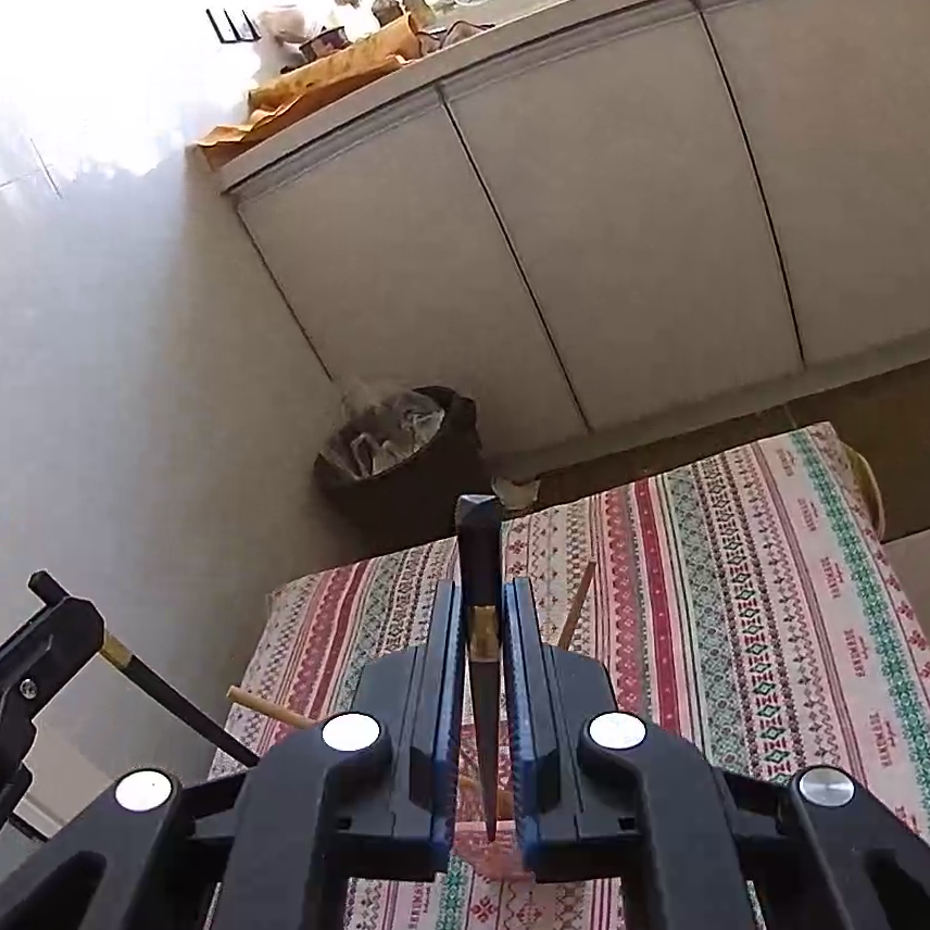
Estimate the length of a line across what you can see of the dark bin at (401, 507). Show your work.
Actual size ≈ 23.8 cm
Edges: (348, 519), (476, 432)
Size in the image = √((476 − 348)² + (519 − 432)²) = 155 px
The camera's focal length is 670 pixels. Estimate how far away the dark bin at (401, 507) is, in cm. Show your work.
Distance = focal length × actual size ÷ size in the image = 670 × 23.8 ÷ 155 = 102.9 cm
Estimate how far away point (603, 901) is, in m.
0.329
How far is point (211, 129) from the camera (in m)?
1.010
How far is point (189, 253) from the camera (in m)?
0.892
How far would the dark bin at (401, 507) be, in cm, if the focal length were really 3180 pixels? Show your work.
Distance = focal length × actual size ÷ size in the image = 3180 × 23.8 ÷ 155 = 488.3 cm
